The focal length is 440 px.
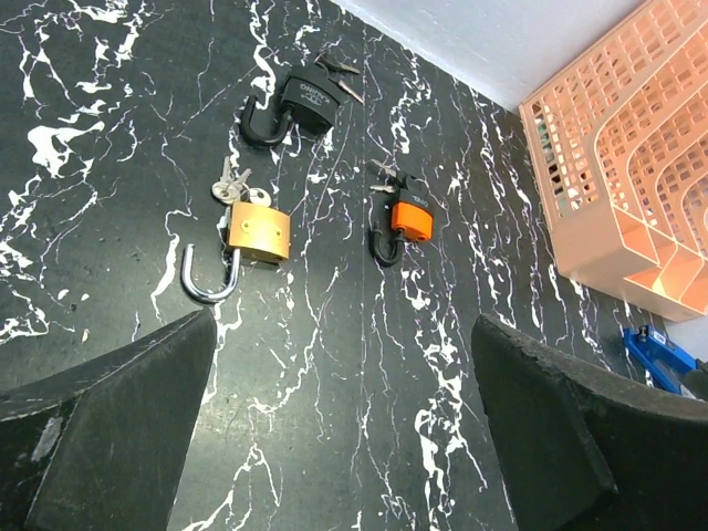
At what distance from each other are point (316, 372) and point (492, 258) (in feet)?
0.921

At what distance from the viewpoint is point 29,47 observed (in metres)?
0.306

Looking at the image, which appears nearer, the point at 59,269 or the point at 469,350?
the point at 59,269

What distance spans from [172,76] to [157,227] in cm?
14.5

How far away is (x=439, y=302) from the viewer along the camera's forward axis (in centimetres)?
43.1

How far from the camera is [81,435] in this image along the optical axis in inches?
3.03

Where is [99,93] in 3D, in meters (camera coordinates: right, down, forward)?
(-0.185, -0.131, 0.321)

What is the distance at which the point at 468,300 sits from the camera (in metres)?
0.455

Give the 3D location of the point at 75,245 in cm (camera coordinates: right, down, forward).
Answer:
(-17.1, -1.5, 27.2)

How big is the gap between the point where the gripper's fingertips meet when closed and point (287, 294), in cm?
19.7

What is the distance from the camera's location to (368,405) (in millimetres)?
341

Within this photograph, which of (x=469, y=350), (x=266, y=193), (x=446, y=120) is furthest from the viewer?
(x=446, y=120)

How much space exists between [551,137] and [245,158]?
1.629 ft

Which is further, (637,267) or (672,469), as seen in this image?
(637,267)

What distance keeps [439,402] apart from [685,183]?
0.626m

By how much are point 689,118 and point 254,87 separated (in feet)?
2.123

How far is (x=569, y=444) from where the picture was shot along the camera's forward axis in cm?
8.2

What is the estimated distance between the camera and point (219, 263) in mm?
320

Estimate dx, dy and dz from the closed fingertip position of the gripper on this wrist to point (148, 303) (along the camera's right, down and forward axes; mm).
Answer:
(-127, 4, 133)

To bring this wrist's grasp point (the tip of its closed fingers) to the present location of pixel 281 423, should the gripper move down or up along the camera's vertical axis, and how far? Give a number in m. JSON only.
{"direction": "down", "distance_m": 0.088}

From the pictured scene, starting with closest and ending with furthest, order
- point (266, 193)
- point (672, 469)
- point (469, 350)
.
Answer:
point (672, 469) → point (266, 193) → point (469, 350)

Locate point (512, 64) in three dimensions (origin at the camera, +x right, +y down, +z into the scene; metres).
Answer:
(0.252, -0.308, 0.649)

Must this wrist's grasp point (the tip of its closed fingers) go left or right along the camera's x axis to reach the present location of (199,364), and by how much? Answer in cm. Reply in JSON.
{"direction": "left", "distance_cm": 4.4}

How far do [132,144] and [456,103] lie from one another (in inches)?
17.73

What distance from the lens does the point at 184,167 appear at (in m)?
0.336

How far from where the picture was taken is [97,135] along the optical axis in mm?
308
